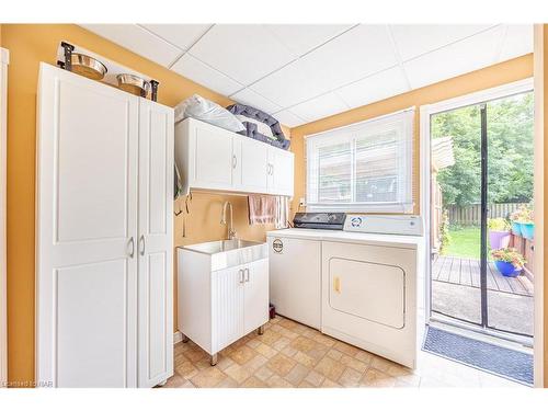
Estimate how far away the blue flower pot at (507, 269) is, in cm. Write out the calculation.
Edges: (495, 265), (522, 271)
True size ≈ 26.7 cm
Apparent size = sqrt((522 - 495)^2 + (271 - 265)^2) = 28 px
Focal length ≈ 210 px
Distance = focal length * true size / apparent size = 210 * 26.7 / 28 = 200.2 cm
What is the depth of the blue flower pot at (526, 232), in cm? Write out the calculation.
Edges: (529, 223), (529, 240)
True size ≈ 15.5 cm
Apparent size = 240 - 223 = 17 px
Distance = focal length * true size / apparent size = 210 * 15.5 / 17 = 191.5 cm
